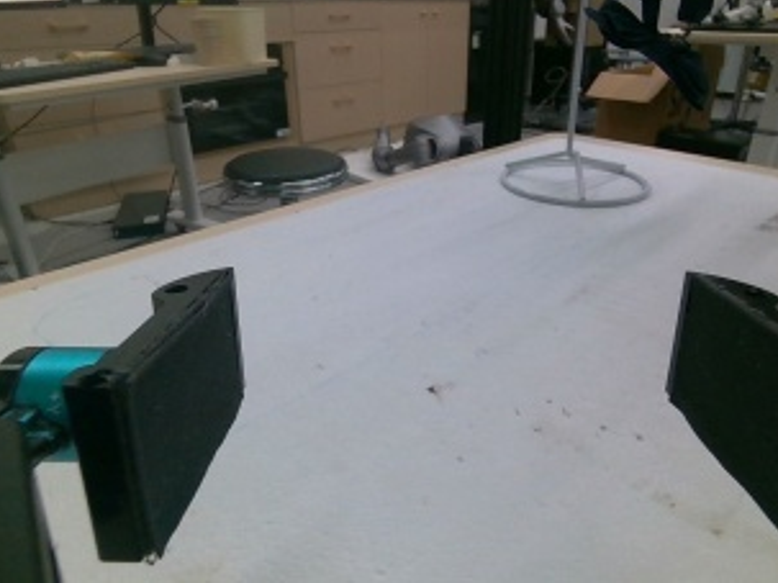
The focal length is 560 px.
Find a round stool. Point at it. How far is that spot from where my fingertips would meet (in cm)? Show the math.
Where the fingertips would meet: pixel (448, 311), depth ≈ 11.4 cm
Round stool: pixel (286, 173), depth ≈ 136.2 cm
Forward = object depth - fingertip depth = 136.2 - 11.4 = 124.8 cm
Right of the fingertips ≈ -28.9 cm
Down from the fingertips ≈ -25.5 cm
Distance = √(forward² + right² + down²) = √(124.8² + (-28.9)² + (-25.5)²) = 130.6 cm
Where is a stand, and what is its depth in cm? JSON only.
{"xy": [617, 191], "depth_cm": 51.3}
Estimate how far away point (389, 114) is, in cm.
329.6
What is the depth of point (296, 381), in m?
0.265
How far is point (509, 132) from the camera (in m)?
1.669
